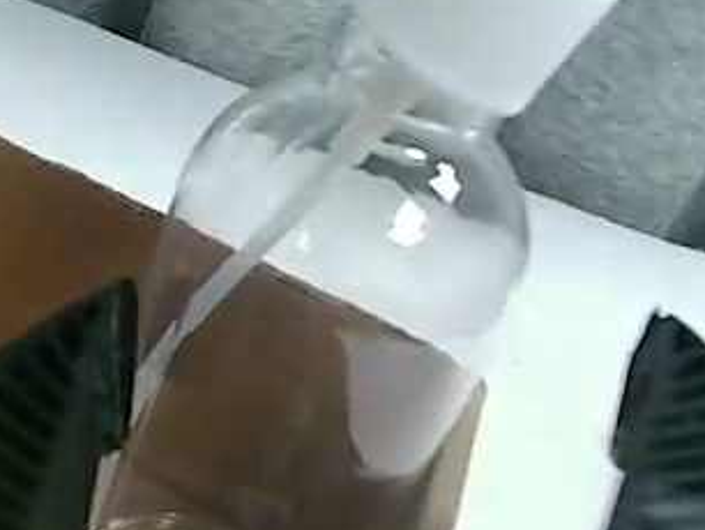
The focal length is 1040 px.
Say how far pixel (680, 448) is from pixel (28, 422). Answer in millimetres. Number only. Answer: 64
Say whether pixel (692, 496) is located less than 200 mm from the camera that shot this. True or false? Answer: true
Quick one: depth of pixel (687, 8) (millimetres)? Number only. Answer: 392
Which lies at the greater depth: pixel (680, 448) or pixel (42, 183)? Answer: pixel (42, 183)
What distance is pixel (79, 1) from the camera at (millimetres)? Number only. Answer: 431
How far off is pixel (164, 33) from whoever took this picture (millimetres)? Number only. Answer: 433
How far is pixel (28, 422) from me, looking through this camera (millimetres)? Number only. Answer: 105
How far off is pixel (42, 183) from pixel (79, 1) (millimetres)? Number only. Answer: 235
